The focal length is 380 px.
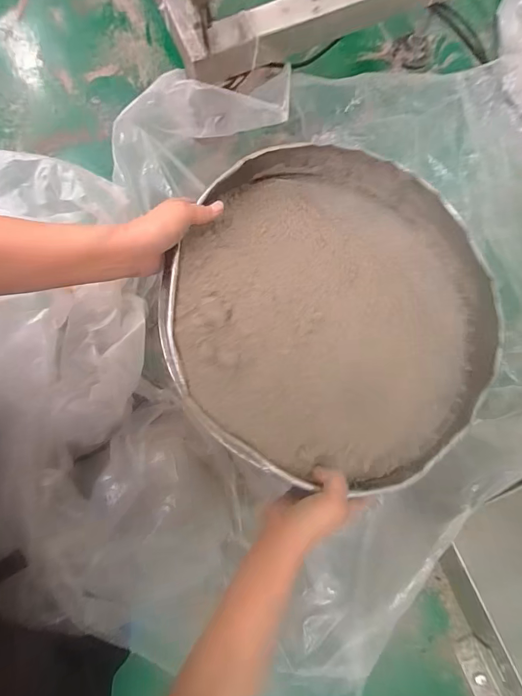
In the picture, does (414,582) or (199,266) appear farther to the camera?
(414,582)

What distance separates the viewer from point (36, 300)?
18.47 inches

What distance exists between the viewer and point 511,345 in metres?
0.626

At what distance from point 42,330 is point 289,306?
0.306m

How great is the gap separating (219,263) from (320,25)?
1.410 ft

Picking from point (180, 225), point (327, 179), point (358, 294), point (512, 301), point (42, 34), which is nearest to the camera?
point (180, 225)

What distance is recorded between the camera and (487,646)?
1.826ft

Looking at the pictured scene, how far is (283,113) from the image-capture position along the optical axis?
1.962 ft

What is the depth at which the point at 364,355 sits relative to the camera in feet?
1.472

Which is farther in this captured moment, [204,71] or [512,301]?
[512,301]

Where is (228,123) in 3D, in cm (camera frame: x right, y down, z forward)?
(-5.3, -35.2, 60.2)

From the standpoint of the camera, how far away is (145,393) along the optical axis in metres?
0.578

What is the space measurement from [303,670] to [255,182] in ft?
2.144

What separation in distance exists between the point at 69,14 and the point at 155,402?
30.15 inches

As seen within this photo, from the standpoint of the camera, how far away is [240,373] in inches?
15.61

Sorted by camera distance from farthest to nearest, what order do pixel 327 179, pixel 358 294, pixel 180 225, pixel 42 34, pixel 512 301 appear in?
pixel 42 34 → pixel 512 301 → pixel 327 179 → pixel 358 294 → pixel 180 225

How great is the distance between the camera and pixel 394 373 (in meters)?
0.458

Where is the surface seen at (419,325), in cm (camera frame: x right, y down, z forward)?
(19.9, -2.8, 49.7)

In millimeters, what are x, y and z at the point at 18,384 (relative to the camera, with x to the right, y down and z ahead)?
(-296, 44, 445)

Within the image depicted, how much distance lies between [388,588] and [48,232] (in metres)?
0.575

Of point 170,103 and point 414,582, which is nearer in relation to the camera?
point 414,582

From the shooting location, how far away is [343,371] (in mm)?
435

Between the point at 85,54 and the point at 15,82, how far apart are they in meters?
0.141
